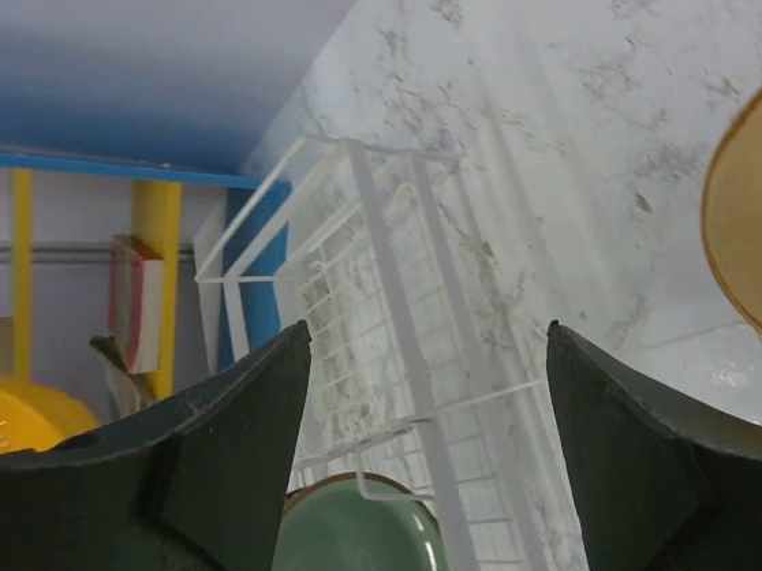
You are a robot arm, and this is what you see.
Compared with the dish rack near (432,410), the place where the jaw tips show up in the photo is higher.
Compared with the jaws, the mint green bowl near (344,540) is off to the left.
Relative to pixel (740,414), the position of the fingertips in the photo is higher.
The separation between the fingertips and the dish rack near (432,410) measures 7 inches.
